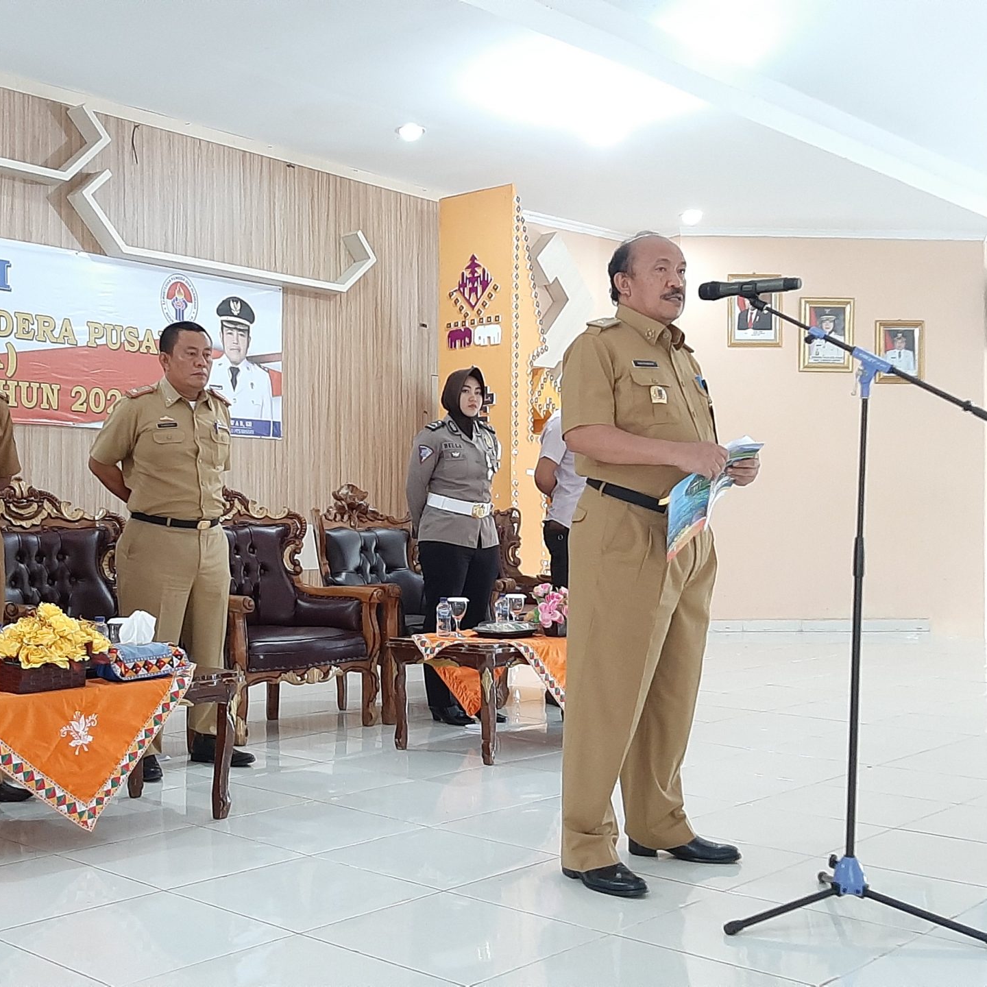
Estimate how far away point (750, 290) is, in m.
2.766
